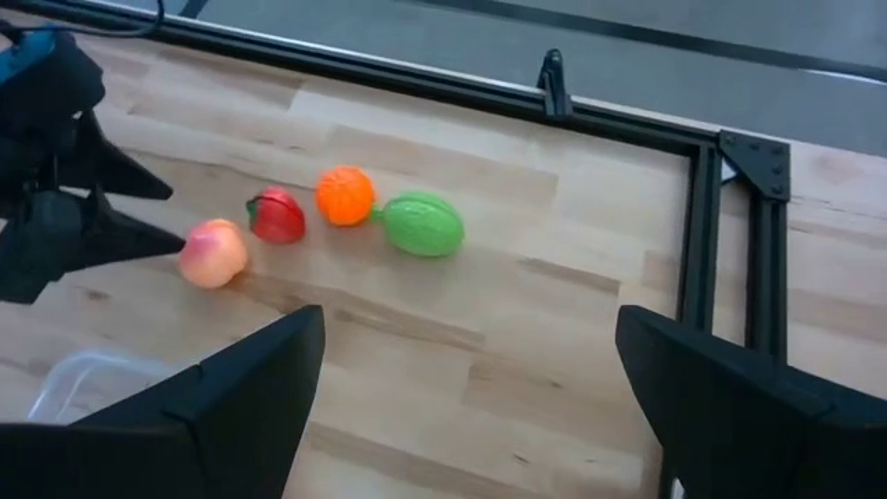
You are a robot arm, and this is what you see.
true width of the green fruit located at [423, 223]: 6.5 centimeters
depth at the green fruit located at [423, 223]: 36.4 centimeters
